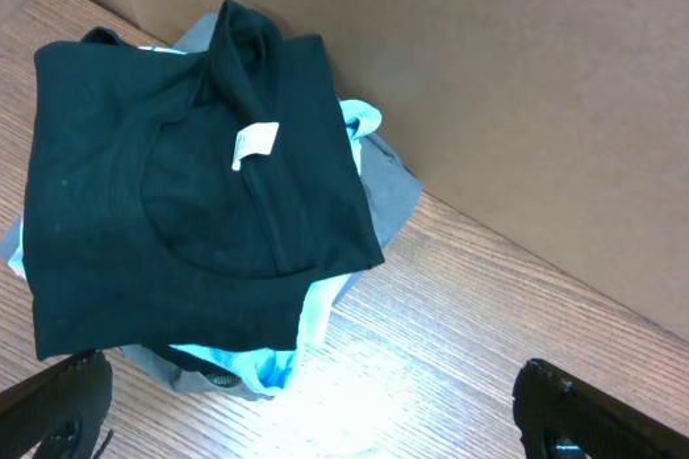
How much distance separates the camera from the black T-shirt? Answer: about 265 millimetres
width of the black T-shirt? Answer: about 213 millimetres
Is it the grey garment or the light blue shirt that's closer to the camera? Answer: the light blue shirt
